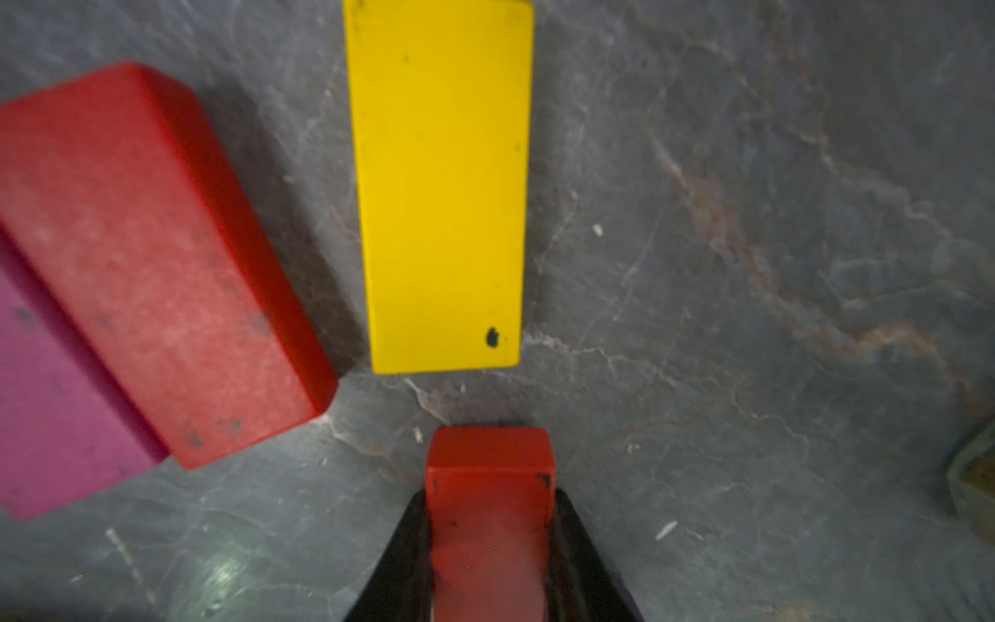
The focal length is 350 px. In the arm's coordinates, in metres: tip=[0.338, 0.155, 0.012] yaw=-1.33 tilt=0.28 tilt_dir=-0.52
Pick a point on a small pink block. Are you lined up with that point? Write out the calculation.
Small pink block: pixel (77, 441)
Where the gripper would land: (489, 508)
Offset right in the image: about -0.078 m
Offset up in the image: about 0.036 m
Image right, in the arm's axes = (cos(yaw), sin(yaw)) = (cos(-1.33), sin(-1.33)) = (0.238, -0.971)
Image up, in the arm's axes = (-sin(yaw), cos(yaw)) = (0.971, 0.238)
Move = offset right * image right + offset up * image up = -0.078 * (0.238, -0.971) + 0.036 * (0.971, 0.238) = (0.016, 0.084) m
Goal = tip + move = (0.338, 0.155) + (0.016, 0.084) = (0.354, 0.239) m
Distance to move = sqrt(0.016^2 + 0.084^2) = 0.086 m
Lined up (within 0.02 m)? 0.086 >= 0.02, so no
